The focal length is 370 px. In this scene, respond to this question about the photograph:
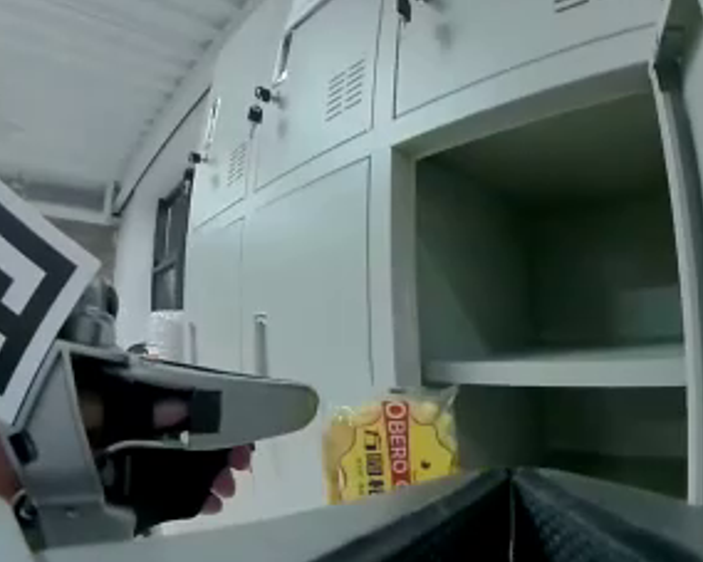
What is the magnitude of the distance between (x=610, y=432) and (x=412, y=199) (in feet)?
1.630

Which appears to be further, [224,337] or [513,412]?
[224,337]

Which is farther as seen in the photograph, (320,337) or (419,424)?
(320,337)

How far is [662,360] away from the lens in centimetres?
19.8

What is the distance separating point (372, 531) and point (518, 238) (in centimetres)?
56.3

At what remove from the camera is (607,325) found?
0.505 metres

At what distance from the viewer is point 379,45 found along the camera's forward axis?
390 mm

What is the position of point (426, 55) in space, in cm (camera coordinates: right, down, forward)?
(5.8, -21.9, 33.2)

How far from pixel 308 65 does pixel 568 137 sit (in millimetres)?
369

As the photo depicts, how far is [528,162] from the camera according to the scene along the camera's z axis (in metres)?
0.396

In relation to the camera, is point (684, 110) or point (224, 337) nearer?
point (684, 110)

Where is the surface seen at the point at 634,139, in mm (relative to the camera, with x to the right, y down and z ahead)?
(281, -155, 296)

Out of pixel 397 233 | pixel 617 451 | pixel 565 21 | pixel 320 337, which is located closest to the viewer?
pixel 565 21

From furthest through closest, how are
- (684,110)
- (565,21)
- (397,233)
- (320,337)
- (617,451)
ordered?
(617,451) → (320,337) → (397,233) → (565,21) → (684,110)

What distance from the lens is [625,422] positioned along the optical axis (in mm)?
463

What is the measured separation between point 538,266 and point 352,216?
15.48 inches

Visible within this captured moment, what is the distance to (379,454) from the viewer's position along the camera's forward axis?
22.5cm

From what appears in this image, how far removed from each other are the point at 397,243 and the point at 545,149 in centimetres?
19.9

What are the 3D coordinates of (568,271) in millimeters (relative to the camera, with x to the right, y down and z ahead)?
(362, -17, 563)

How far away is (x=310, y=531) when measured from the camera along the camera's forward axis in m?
0.075

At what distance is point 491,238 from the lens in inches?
19.54

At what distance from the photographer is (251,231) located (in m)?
0.566

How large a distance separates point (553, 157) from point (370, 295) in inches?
10.30
